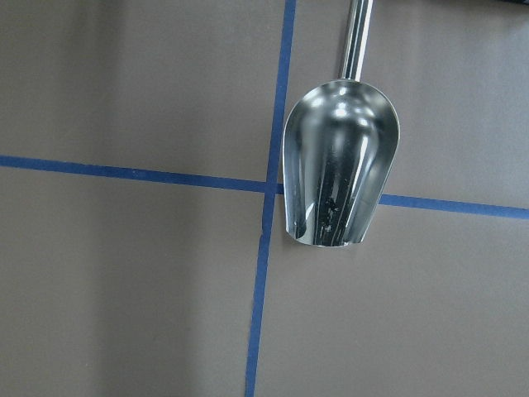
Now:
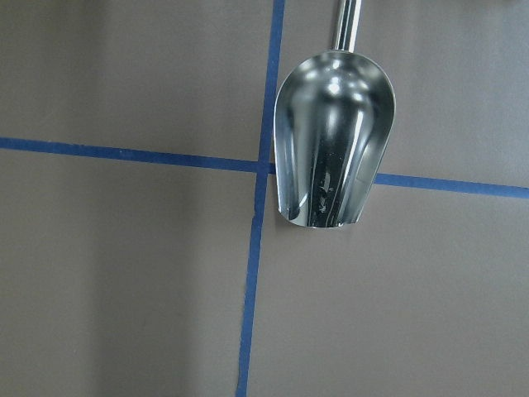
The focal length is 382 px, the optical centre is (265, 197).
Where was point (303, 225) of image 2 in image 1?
[309, 243]
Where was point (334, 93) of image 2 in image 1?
[340, 117]
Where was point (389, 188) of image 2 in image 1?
[392, 208]
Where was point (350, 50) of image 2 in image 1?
[357, 79]
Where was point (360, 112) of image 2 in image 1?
[365, 136]
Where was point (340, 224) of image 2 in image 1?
[345, 243]
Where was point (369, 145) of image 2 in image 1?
[373, 168]
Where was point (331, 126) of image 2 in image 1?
[337, 149]
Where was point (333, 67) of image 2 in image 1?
[340, 93]
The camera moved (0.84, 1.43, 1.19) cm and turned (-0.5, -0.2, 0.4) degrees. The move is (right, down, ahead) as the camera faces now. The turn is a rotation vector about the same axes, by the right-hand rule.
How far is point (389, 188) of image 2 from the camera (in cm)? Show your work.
Same point in image 1: (392, 208)
Lens distortion: small
Without the rotation = (392, 208) rotated by (0.5, 0.2, -0.4) degrees = (394, 204)
Shift in y = 204 − 188 = 16 px
Pixels from centre = 204 − 197 = 7 px
Depth = (focal length × move down − pixels from centre × move ahead) ÷ shift = (382 × 1.43 − 7 × 1.19) ÷ 16 = (546.26 − 8.33) ÷ 16 = 537.93 ÷ 16 = 33.6 cm
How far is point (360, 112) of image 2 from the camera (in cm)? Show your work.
Same point in image 1: (365, 136)
Lens distortion: small
Without the rotation = (365, 136) rotated by (0.5, 0.2, -0.4) degrees = (366, 132)
Shift in y = 132 − 112 = 20 px
Pixels from centre = 132 − 197 = -65 px
Depth = (focal length × move down − pixels from centre × move ahead) ÷ shift = (382 × 1.43 − (-65) × 1.19) ÷ 20 = (546.26 − (-77.35)) ÷ 20 = 623.61 ÷ 20 = 31.2 cm
